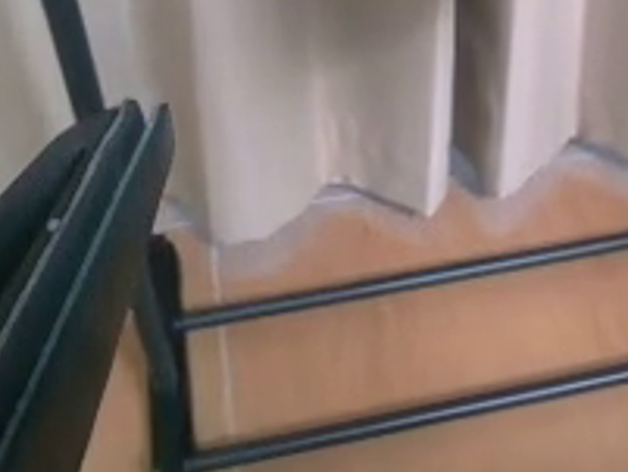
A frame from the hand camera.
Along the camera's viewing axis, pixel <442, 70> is 1.013 m out.
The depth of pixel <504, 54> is 1.002 m.
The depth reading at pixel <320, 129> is 1.100 m.
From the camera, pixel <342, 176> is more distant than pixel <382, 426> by 0.181 m.
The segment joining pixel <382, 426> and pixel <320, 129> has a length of 0.323 m.
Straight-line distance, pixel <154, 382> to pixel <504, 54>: 0.464 m.
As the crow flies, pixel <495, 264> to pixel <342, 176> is 0.198 m.
